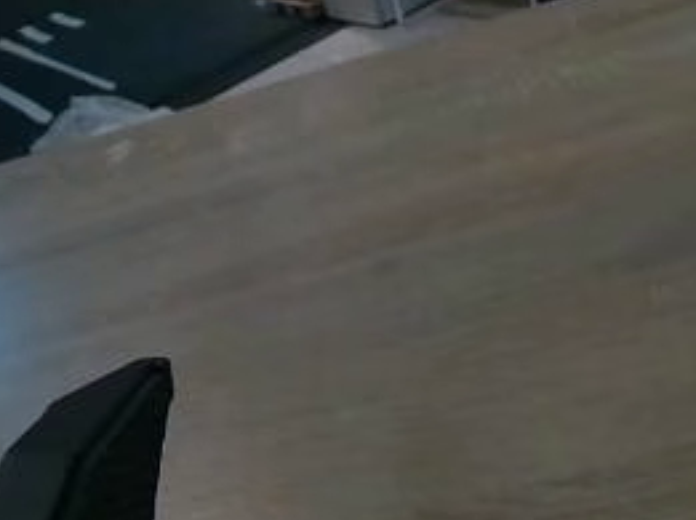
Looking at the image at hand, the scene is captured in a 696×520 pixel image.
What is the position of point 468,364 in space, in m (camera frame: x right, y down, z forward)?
(0.043, 0.036, 0.382)

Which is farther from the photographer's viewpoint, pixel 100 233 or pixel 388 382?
pixel 100 233

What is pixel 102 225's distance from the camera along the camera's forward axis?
574 millimetres

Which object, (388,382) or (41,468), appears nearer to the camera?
(41,468)

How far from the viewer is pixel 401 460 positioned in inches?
13.78

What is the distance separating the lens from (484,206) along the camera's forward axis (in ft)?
1.54

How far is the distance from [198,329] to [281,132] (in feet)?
0.59

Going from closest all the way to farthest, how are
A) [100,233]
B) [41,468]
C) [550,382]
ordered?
[41,468]
[550,382]
[100,233]

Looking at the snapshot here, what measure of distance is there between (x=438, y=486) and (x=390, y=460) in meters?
0.02

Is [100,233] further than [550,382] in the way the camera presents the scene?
Yes

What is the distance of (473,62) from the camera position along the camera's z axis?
60.7 centimetres

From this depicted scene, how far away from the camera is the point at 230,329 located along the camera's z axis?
0.45 m

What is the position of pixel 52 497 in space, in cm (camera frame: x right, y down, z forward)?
(-2.2, 1.8, 8.1)

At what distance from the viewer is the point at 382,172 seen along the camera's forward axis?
0.53m

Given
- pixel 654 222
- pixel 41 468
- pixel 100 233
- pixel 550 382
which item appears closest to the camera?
pixel 41 468

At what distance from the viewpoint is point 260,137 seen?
0.61 m

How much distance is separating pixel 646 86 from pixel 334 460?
0.26 metres

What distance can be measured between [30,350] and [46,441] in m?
0.41

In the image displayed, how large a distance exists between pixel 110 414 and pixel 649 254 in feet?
1.11

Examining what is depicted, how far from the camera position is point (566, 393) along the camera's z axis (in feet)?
1.16

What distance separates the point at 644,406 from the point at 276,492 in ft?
0.40

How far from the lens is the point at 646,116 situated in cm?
49.3

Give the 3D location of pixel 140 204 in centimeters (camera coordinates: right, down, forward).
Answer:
(-11.1, -3.0, 58.3)
